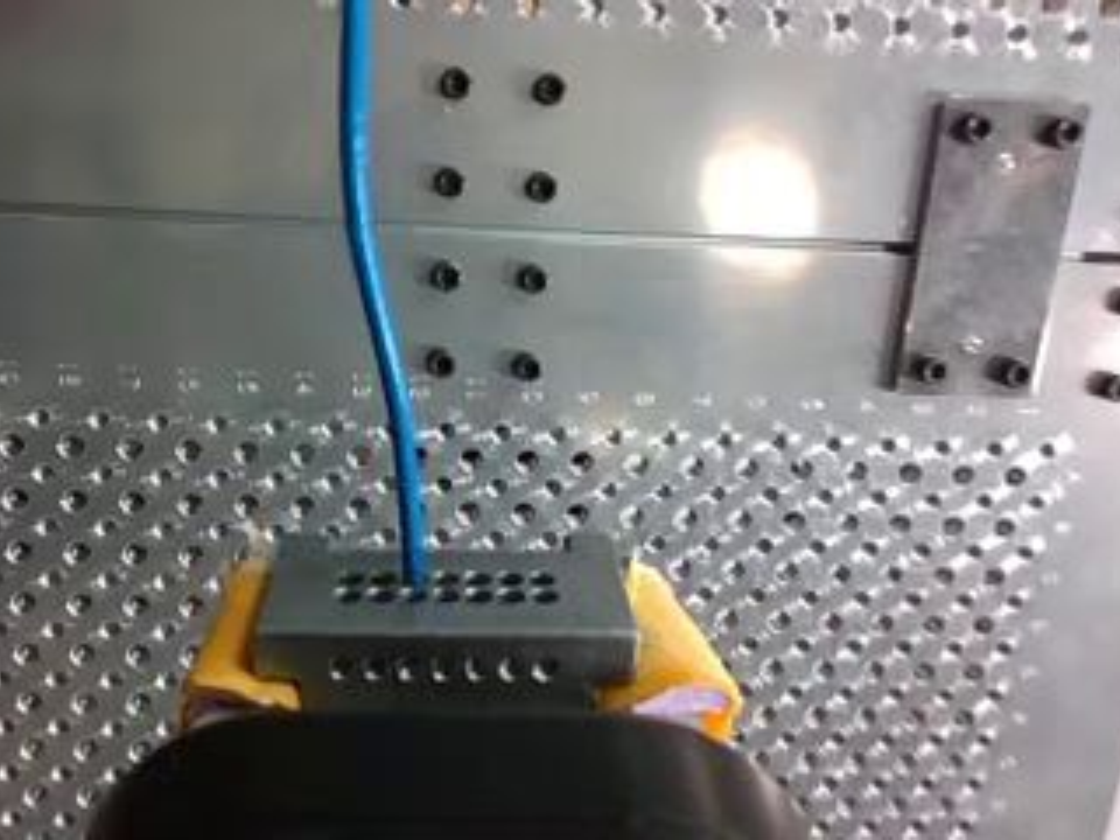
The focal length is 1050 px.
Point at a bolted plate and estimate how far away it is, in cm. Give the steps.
Position in the image: (981, 246)
Endpoints: (960, 394), (1013, 98)
Size in pixels = √((1013 - 960)² + (394 - 98)²) = 301 px
Physical size ≈ 9.9 cm
Depth = focal length × physical size / size in pixels = 1050 × 9.9 / 301 = 34.5 cm
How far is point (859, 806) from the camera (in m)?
0.427
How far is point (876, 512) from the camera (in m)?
0.390
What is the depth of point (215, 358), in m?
0.360
